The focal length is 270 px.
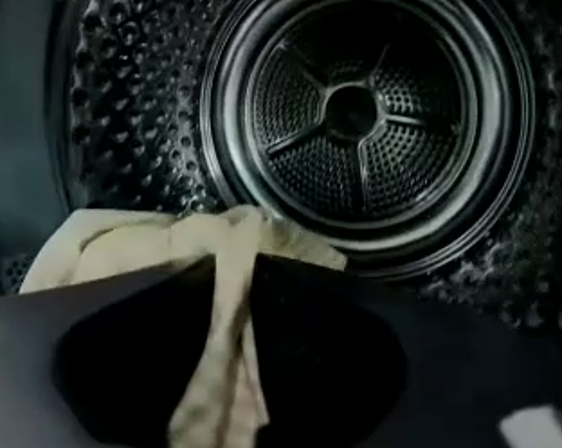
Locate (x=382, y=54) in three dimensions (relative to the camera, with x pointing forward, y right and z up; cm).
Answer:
(37.6, 17.6, 25.7)

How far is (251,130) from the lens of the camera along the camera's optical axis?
0.470 m

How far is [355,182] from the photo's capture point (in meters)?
0.466

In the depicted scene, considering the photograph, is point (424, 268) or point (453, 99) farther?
point (424, 268)

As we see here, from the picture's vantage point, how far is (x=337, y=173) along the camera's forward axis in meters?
0.468

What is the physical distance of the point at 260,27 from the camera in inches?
14.80

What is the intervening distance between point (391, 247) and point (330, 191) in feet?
0.451

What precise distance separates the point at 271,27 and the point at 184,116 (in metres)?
0.216

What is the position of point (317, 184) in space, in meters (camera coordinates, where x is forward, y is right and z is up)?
(0.481, 0.065, 0.067)

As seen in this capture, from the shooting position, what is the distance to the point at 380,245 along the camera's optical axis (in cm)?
47.1

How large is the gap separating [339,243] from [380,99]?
9.84 inches

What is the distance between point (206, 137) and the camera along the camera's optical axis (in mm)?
458

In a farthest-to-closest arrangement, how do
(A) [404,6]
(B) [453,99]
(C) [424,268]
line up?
(C) [424,268] > (B) [453,99] > (A) [404,6]

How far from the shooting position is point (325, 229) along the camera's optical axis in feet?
1.613

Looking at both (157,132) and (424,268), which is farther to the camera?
(424,268)

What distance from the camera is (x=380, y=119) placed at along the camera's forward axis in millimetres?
422

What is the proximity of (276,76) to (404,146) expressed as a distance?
248mm

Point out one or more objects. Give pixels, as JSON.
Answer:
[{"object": "cloth", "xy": [125, 252]}]
